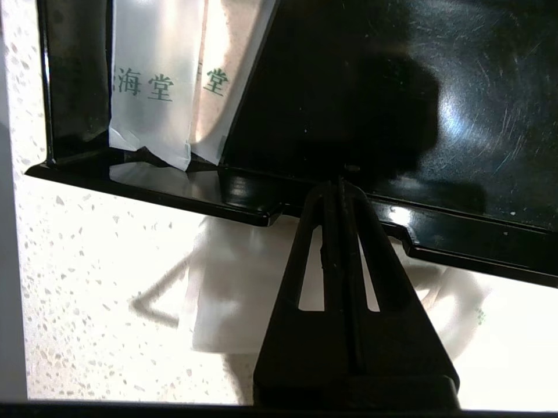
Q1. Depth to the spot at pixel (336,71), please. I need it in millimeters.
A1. 148mm, roughly.

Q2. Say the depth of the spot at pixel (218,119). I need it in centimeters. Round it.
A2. 17cm or so.

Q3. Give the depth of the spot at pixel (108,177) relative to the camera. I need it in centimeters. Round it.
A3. Roughly 15cm.

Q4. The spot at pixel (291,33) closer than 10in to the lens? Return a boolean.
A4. true

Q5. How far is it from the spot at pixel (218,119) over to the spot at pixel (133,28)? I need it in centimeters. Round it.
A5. It's about 5cm.

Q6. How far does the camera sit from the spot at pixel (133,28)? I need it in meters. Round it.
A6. 0.16m, roughly.

